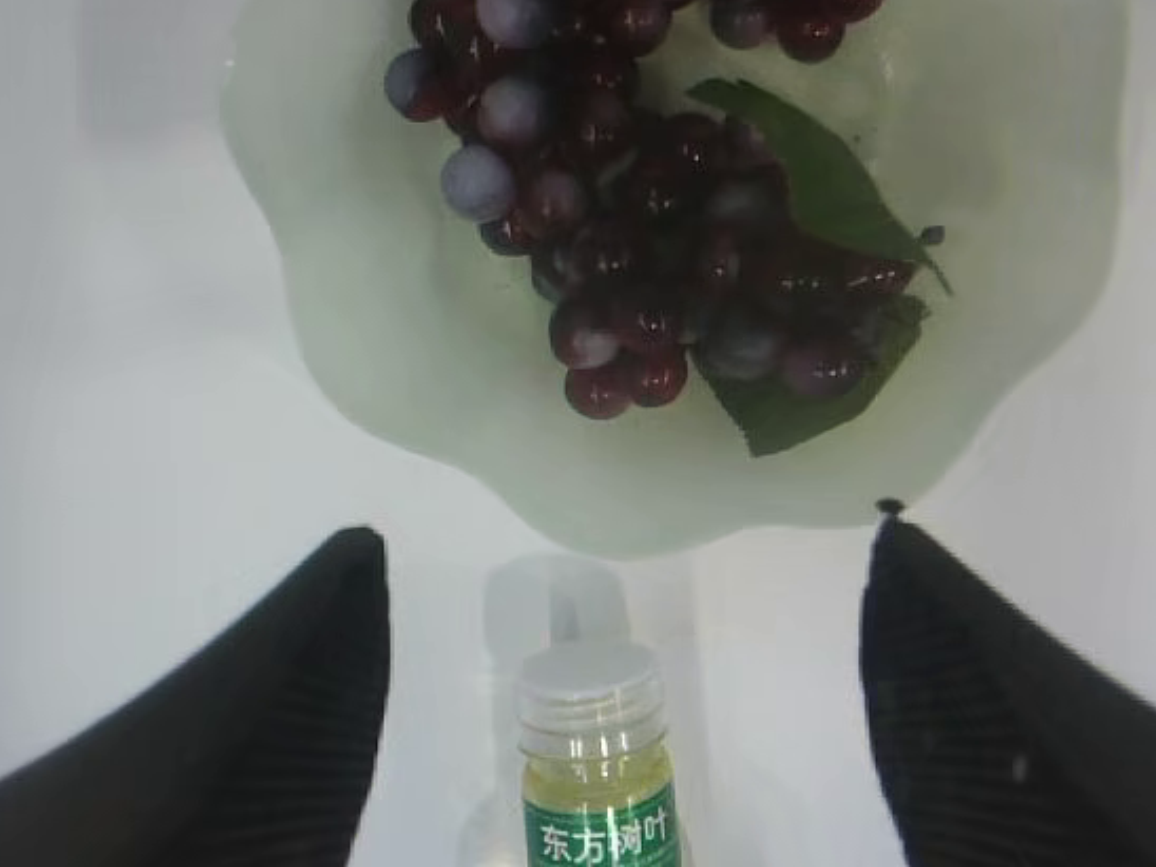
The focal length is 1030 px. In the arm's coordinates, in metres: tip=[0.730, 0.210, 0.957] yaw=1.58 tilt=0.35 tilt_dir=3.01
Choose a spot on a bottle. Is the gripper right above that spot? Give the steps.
Bottle: at (600, 808)
Going straight down, the gripper lands at: (587, 434)
Offset right in the picture ≈ 0.003 m
Offset up in the picture ≈ -0.091 m
Picture right, in the arm's axes = (cos(yaw), sin(yaw)) = (cos(1.58), sin(1.58)) = (-0.009, 1.000)
Picture up, in the arm's axes = (-sin(yaw), cos(yaw)) = (-1.000, -0.009)
Move = offset right · picture right + offset up · picture up = 0.003 · (-0.009, 1.000) + (-0.091) · (-1.000, -0.009) = (0.091, 0.004) m
Target = tip + move = (0.730, 0.210) + (0.091, 0.004) = (0.821, 0.214) m
Distance to move = √(0.091² + 0.004²) = 0.091 m
Lined up (within 0.02 m)? 0.091 ≥ 0.02, so no
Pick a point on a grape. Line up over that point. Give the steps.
Grape: at (477, 180)
Going straight down, the gripper lands at: (587, 434)
Offset right in the picture ≈ -0.027 m
Offset up in the picture ≈ 0.063 m
Picture right, in the arm's axes = (cos(yaw), sin(yaw)) = (cos(1.58), sin(1.58)) = (-0.009, 1.000)
Picture up, in the arm's axes = (-sin(yaw), cos(yaw)) = (-1.000, -0.009)
Move = offset right · picture right + offset up · picture up = -0.027 · (-0.009, 1.000) + 0.063 · (-1.000, -0.009) = (-0.063, -0.028) m
Target = tip + move = (0.730, 0.210) + (-0.063, -0.028) = (0.667, 0.182) m
Distance to move = √((-0.063)² + (-0.028)²) = 0.069 m
Lined up to begin with (within 0.02 m)? 0.069 ≥ 0.02, so no
